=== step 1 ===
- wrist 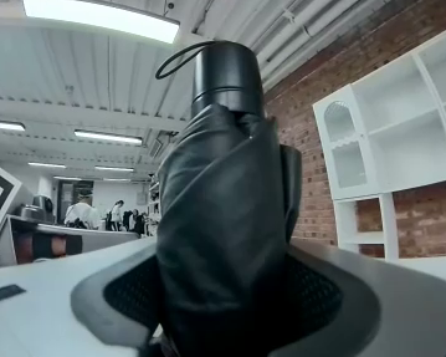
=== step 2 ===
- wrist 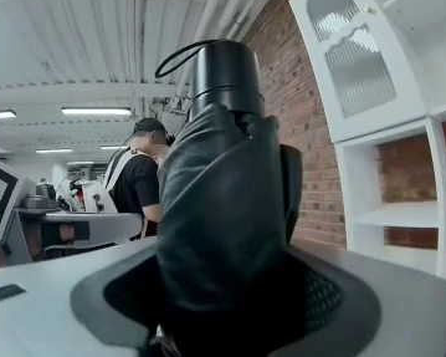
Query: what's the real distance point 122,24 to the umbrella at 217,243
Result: I'd say 2389 millimetres.
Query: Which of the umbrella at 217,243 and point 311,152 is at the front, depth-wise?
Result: The umbrella at 217,243 is the nearer one.
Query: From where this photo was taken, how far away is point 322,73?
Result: Depth: 514 millimetres.
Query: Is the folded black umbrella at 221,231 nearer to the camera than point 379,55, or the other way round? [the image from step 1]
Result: the folded black umbrella at 221,231
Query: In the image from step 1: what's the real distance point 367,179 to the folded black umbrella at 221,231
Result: Best guess: 1079 millimetres.
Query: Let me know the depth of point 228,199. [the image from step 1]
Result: Its depth is about 69 millimetres.
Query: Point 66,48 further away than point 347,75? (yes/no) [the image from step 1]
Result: Yes
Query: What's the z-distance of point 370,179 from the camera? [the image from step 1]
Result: The camera is 824 millimetres from point 370,179.
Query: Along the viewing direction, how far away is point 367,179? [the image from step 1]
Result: Approximately 840 millimetres.
